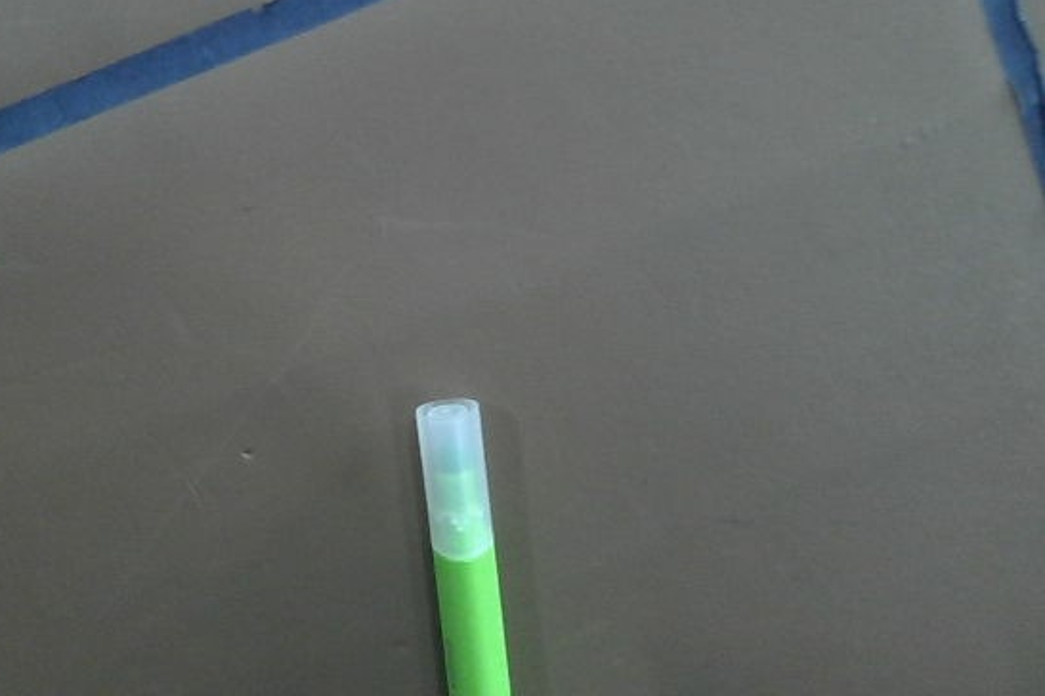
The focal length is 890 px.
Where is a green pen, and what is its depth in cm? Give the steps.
Pixel: (447, 423)
Edge pixels: (435, 552), (494, 545)
Apparent size = sqrt((494 - 435)^2 + (552 - 545)^2) = 59 px
Actual size ≈ 1.4 cm
Depth = focal length * actual size / apparent size = 890 * 1.4 / 59 = 21.1 cm
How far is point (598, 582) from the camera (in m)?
0.228
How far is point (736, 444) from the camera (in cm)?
22.3
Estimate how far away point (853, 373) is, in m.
0.222
